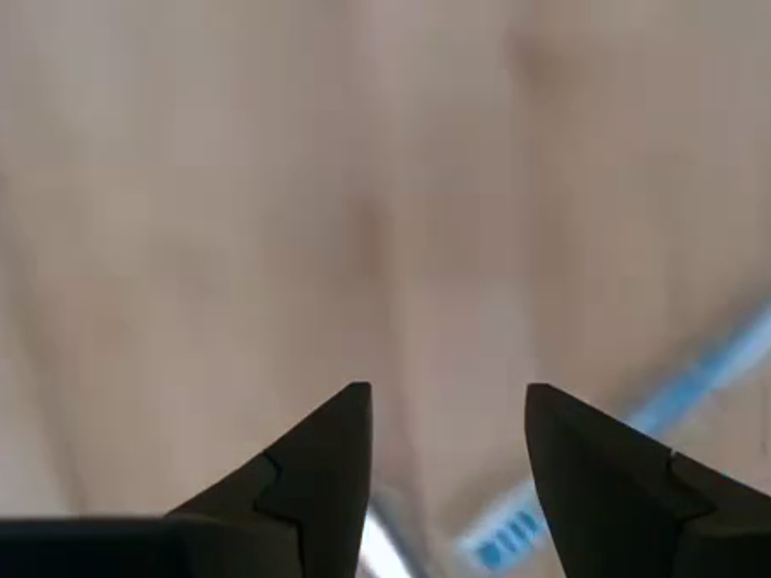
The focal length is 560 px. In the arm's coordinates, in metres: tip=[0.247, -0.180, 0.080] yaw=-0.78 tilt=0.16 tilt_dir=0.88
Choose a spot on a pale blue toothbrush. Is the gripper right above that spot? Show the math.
Pale blue toothbrush: at (673, 406)
Where the gripper would land: (434, 319)
Error right in the picture ≈ 0.085 m
Error up in the picture ≈ -0.031 m
Picture right, in the arm's axes = (cos(yaw), sin(yaw)) = (cos(-0.78), sin(-0.78)) = (0.711, -0.703)
Picture up, in the arm's axes = (-sin(yaw), cos(yaw)) = (0.703, 0.711)
Move = error right · picture right + error up · picture up = 0.085 · (0.711, -0.703) + (-0.031) · (0.703, 0.711) = (0.039, -0.082) m
Target = tip + move = (0.247, -0.180) + (0.039, -0.082) = (0.286, -0.262) m
Distance to move = √(0.039² + (-0.082)²) = 0.091 m
Lined up (within 0.02 m)? 0.091 ≥ 0.02, so no
